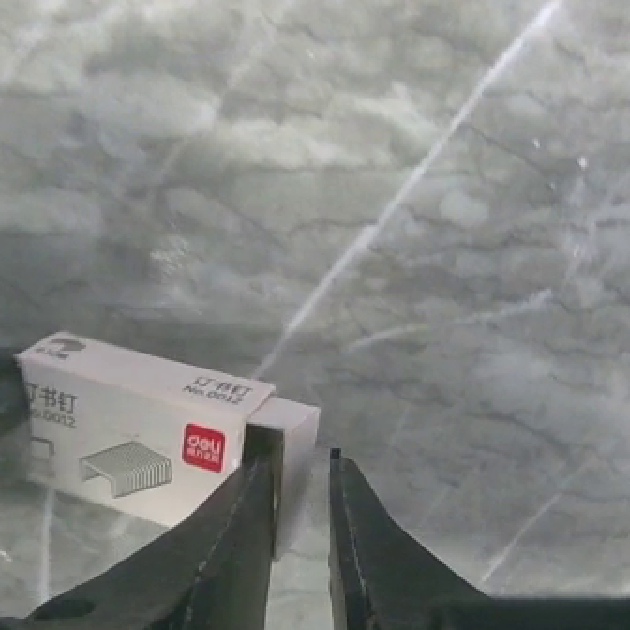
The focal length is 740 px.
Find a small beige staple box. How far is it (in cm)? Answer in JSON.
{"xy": [137, 432], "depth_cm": 14.9}
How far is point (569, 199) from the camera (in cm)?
15.2
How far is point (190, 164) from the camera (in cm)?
15.2
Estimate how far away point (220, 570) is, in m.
0.09
